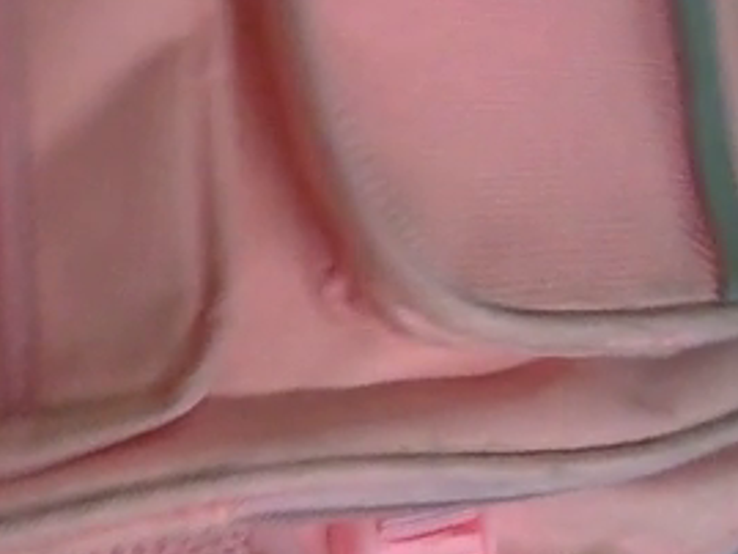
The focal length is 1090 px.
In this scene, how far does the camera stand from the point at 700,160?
0.769ft

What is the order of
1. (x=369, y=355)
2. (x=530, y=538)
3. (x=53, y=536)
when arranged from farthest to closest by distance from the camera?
(x=530, y=538)
(x=369, y=355)
(x=53, y=536)

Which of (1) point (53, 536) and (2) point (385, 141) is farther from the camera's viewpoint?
(2) point (385, 141)

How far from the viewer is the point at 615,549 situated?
247mm

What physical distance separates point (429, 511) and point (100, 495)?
0.258ft

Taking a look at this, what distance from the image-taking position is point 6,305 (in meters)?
0.162

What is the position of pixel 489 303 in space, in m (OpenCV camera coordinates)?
(0.020, 0.004, 0.195)

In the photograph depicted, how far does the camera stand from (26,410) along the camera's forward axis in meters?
0.160

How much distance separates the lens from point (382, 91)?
0.202 meters

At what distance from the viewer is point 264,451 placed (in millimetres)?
173

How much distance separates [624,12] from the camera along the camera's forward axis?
0.241 metres

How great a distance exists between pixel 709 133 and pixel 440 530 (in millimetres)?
98

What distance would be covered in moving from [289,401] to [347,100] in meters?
0.055

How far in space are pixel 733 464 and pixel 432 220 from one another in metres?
0.098

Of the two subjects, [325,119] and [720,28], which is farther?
[720,28]

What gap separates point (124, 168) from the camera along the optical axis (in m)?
0.177

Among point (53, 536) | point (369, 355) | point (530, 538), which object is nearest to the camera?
point (53, 536)

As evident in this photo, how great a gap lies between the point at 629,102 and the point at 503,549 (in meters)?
0.095

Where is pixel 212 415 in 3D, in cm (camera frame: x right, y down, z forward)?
(-2.5, 2.2, 17.3)

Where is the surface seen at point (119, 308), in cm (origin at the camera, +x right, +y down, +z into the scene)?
(-4.0, 0.5, 17.0)

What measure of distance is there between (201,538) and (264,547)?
0.51 inches

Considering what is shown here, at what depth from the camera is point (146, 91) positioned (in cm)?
18.3

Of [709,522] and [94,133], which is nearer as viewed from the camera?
[94,133]
